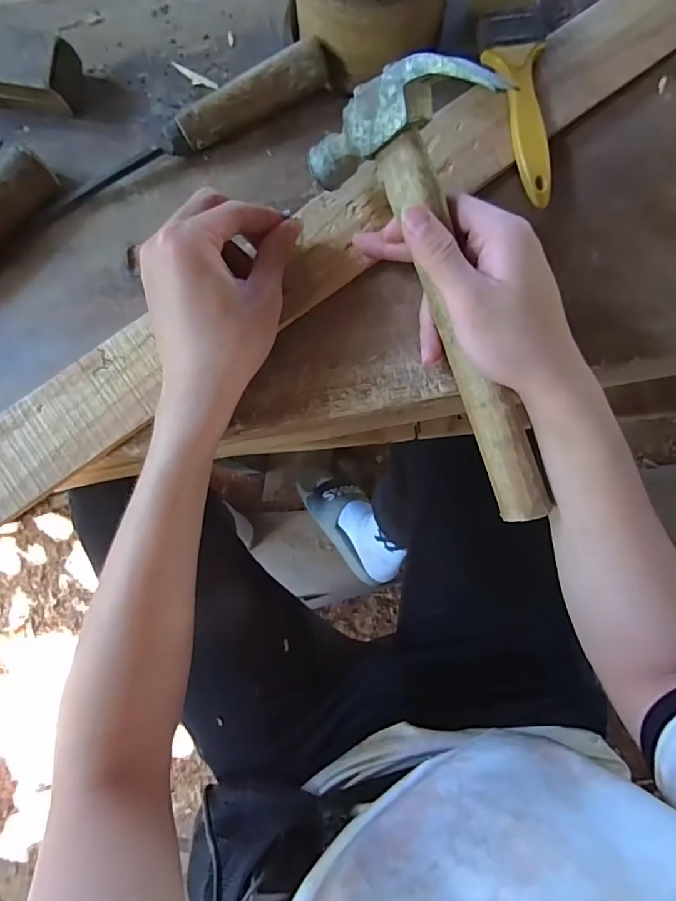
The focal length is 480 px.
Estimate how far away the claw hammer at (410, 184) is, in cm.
29.9
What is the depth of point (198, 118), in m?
0.320
